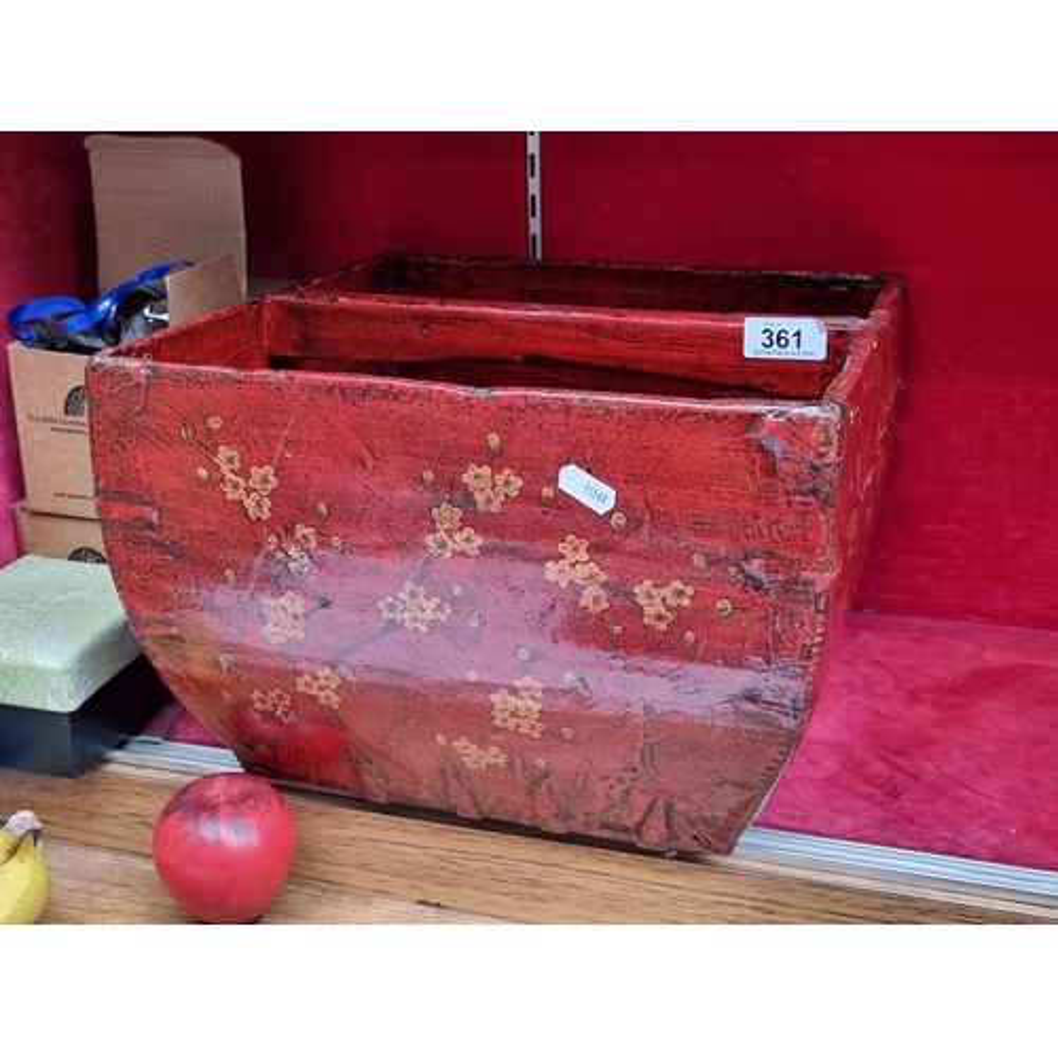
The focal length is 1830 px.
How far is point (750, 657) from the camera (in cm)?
95.8
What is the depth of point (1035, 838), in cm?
106.8
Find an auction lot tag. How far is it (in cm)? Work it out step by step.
Pixel: (783, 339)
Opposite edges: (743, 337), (826, 341)
Apparent size = √((826 - 743)² + (341 - 337)²) = 83 px
Real size ≈ 4.9 cm
Depth = focal length × real size / apparent size = 1830 × 4.9 / 83 = 108.0 cm
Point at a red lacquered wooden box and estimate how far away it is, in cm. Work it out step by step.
Pixel: (508, 527)
Opposite edges: (108, 534), (870, 527)
Apparent size = √((870 - 108)² + (534 - 527)²) = 762 px
Real size ≈ 42.2 cm
Depth = focal length × real size / apparent size = 1830 × 42.2 / 762 = 101.3 cm
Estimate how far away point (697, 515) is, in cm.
93.8
